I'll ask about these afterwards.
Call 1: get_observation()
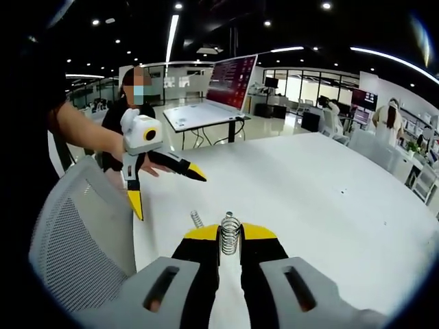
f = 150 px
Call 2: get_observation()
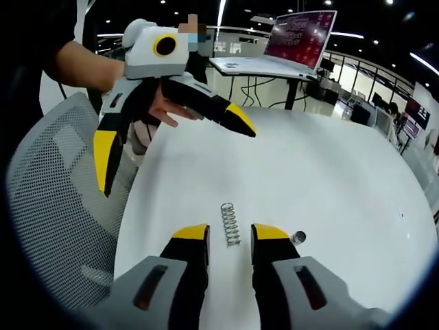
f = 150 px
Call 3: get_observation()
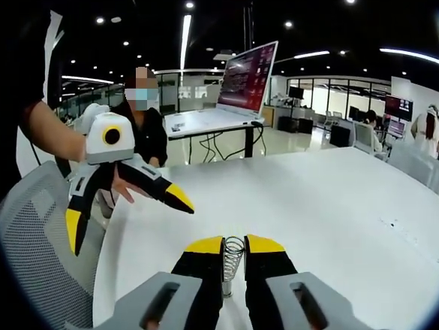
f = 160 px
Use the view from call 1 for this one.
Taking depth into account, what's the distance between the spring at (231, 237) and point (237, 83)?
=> Measured point to point, the spring at (231, 237) and point (237, 83) are 0.543 m apart.
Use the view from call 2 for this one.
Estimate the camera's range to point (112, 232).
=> From the lens, point (112, 232) is about 0.138 m away.
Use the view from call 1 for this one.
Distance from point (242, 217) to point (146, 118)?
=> Between point (146, 118) and point (242, 217), the distance is 0.285 m.
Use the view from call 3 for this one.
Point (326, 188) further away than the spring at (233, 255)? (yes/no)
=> Yes.
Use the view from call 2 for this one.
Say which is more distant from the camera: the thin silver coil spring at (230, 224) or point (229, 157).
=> Looking at the thin silver coil spring at (230, 224) and point (229, 157), the one further back is point (229, 157).
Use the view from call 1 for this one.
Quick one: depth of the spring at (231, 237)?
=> The distance from the camera to the spring at (231, 237) comes out to 0.113 m.
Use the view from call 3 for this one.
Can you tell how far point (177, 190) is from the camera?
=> The camera sees point (177, 190) at a depth of 0.214 m.
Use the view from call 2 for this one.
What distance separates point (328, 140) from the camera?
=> Measured from the camera, point (328, 140) is 0.331 m away.
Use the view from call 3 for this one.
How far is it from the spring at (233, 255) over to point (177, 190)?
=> The direct distance between the spring at (233, 255) and point (177, 190) works out to 0.131 m.
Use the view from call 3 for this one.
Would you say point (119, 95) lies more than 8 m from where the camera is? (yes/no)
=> No.
